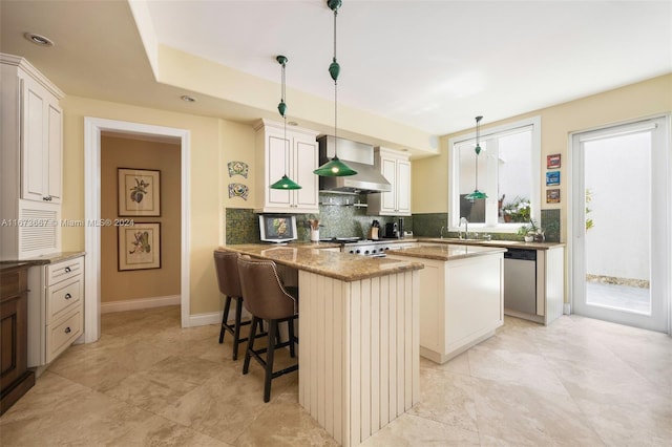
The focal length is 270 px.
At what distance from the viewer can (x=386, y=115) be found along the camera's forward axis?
13.8 feet

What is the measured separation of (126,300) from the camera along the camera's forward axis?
151 inches

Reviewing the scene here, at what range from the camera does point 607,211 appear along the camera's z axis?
11.4 feet

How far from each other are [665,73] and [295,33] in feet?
13.0

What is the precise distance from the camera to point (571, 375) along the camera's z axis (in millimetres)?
2172

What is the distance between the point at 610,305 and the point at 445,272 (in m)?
2.76

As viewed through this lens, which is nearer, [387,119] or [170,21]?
[170,21]

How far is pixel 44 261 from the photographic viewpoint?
213 centimetres

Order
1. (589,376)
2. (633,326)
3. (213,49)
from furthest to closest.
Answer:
(633,326), (213,49), (589,376)

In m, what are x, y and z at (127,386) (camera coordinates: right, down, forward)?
(-1.53, 1.20, 2.02)

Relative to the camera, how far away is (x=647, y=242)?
3.17 meters

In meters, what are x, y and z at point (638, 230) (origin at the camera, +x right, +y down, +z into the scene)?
(3.56, 0.08, 3.23)

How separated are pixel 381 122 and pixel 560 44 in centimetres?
221

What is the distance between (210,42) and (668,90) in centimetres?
475

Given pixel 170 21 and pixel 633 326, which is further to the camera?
pixel 633 326

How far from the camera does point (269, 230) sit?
12.0ft

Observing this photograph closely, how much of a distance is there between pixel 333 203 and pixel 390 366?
10.2 ft

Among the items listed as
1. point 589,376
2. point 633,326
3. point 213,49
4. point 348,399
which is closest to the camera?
point 348,399

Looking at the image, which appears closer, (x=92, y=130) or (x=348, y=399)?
(x=348, y=399)

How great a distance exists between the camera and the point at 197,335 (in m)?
2.98

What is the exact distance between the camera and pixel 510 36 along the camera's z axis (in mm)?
2359

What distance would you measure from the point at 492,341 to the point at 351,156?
2.98 m

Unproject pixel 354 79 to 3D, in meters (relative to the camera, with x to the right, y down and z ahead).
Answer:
(0.21, -1.63, 3.10)
